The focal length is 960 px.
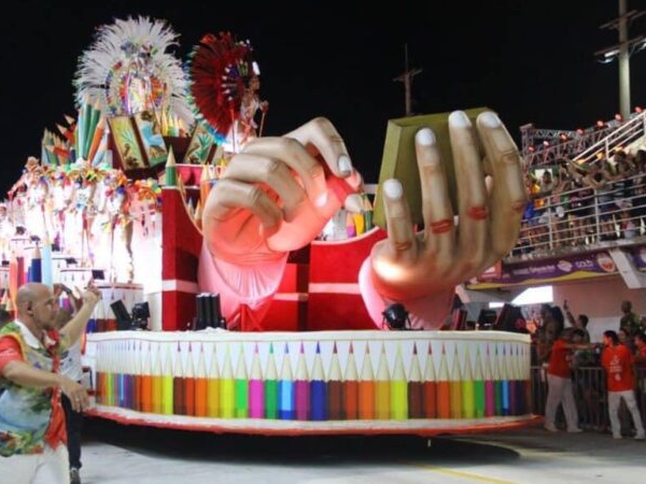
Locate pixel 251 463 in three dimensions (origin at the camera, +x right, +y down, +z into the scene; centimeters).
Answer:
(-86, 267, 1153)

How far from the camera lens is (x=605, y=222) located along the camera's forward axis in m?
18.9

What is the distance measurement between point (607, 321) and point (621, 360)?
7461 mm

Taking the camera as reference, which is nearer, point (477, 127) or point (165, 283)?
point (477, 127)

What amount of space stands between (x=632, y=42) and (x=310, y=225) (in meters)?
17.3

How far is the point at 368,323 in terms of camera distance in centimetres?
1369

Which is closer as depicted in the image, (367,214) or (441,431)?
(441,431)

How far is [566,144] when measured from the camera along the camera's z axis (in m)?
30.5

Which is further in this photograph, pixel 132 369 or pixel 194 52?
pixel 194 52

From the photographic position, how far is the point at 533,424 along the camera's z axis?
39.8ft

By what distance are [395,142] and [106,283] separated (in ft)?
19.5

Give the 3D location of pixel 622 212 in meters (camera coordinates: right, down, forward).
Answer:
(5.96, -0.59, 19.30)

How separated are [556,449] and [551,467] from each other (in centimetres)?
202

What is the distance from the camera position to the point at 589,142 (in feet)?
103

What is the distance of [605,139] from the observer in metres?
25.6

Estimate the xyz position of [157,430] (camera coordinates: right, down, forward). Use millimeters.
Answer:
(-2793, 3194, 16092)

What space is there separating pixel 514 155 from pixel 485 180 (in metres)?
0.54

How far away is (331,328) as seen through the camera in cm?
1372

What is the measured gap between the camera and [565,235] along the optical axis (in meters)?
21.0

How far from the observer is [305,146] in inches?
451

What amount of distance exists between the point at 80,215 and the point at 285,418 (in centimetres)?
700
